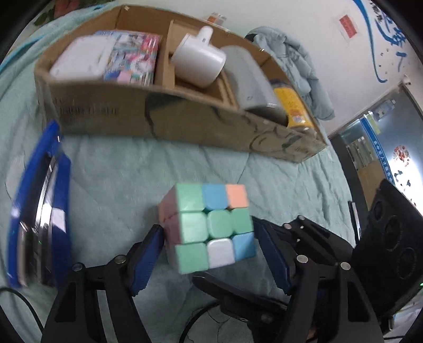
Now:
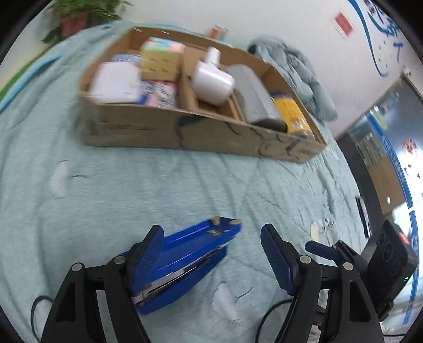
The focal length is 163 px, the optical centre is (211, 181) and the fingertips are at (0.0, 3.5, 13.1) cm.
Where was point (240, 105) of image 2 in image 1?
[233, 89]
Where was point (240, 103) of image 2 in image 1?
[232, 87]
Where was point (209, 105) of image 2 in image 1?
[192, 87]
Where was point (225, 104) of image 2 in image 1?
[213, 85]
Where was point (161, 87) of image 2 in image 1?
[137, 64]
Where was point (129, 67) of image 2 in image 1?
[104, 42]
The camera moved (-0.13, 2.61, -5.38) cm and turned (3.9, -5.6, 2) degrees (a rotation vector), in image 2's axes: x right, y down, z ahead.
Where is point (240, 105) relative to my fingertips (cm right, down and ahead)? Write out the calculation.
Match in image 1: (233, 89)
Lens distortion: too large to triangulate
Depth ≈ 24.5 cm
Right of the camera ≈ 4.8 cm
Down from the camera ≈ -12.6 cm
Offset = (right, down, depth) - fingertips = (4.8, -12.6, 24.5) - (0.0, 3.5, 13.1) = (4.8, -16.1, 11.4) cm
Is that point where the fingertips would close? no
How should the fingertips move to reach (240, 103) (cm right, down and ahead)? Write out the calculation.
Match in image 1: (232, 87)
Lens distortion: too large to triangulate
Depth ≈ 24.7 cm
Right of the camera ≈ 4.8 cm
Down from the camera ≈ -13.1 cm
Offset = (right, down, depth) - fingertips = (4.8, -13.1, 24.7) - (0.0, 3.5, 13.1) = (4.8, -16.6, 11.6) cm
Is that point where the fingertips would close? no
